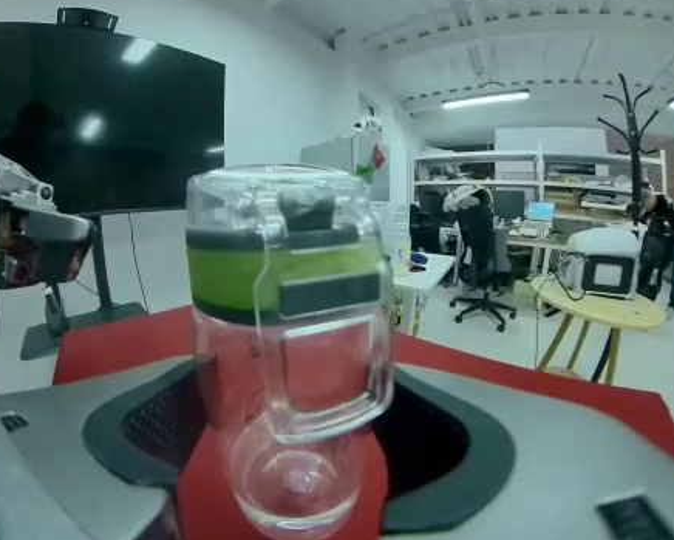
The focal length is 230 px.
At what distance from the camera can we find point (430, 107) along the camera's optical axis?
3.291 meters

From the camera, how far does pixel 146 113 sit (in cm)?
57.1

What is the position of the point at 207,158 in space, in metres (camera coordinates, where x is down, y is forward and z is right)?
(-0.480, 0.843, -0.548)

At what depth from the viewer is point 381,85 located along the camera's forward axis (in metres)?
2.278

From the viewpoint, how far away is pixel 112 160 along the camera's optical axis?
20.45 inches

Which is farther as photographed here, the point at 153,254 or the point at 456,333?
the point at 456,333

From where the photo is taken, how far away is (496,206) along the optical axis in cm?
277.9

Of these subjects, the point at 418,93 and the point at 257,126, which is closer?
the point at 257,126

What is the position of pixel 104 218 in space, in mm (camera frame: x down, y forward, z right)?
(-227, 782, -1115)

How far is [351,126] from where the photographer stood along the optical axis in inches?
77.74

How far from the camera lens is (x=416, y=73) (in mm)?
2587

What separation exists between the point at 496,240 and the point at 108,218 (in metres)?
2.667

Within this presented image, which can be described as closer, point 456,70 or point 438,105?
point 456,70

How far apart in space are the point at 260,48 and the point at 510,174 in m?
5.023

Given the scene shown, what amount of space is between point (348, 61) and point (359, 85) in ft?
0.934

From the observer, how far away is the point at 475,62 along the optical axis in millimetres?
2148

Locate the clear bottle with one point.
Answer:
[286, 347]

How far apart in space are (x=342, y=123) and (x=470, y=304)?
89.99 inches
